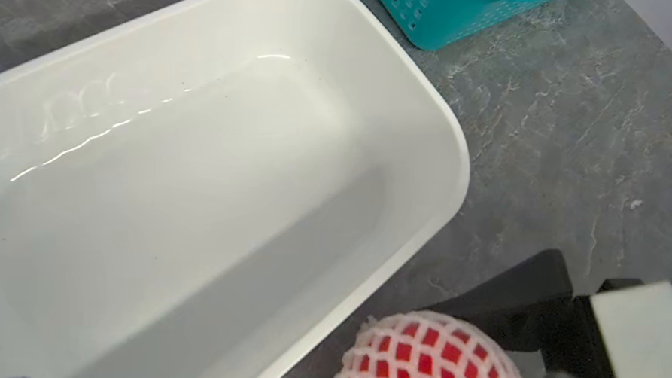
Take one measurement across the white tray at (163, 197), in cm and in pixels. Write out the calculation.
Physical span ≈ 16.6 cm
Edge pixels: (49, 54), (303, 354)
Span in the image = √((303 - 49)² + (354 - 54)²) = 393 px
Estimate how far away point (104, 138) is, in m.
0.29
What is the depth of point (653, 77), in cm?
46.3
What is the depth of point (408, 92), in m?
0.30
